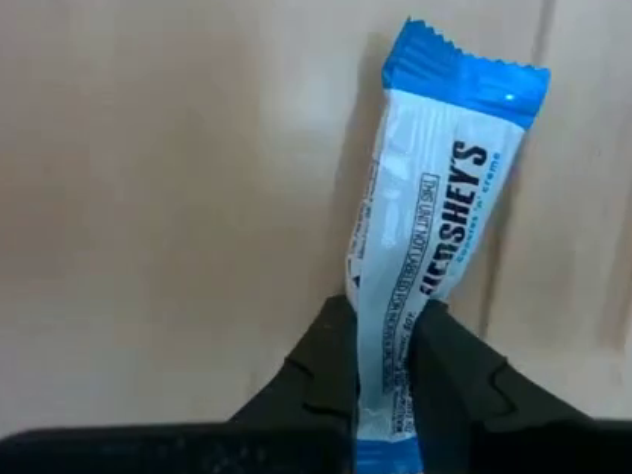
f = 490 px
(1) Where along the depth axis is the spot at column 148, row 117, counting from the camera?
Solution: About 88 millimeters from the camera.
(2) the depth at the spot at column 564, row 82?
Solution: 103 millimeters from the camera.
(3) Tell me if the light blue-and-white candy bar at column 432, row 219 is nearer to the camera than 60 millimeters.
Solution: No
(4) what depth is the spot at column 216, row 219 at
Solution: It's 95 millimeters away.
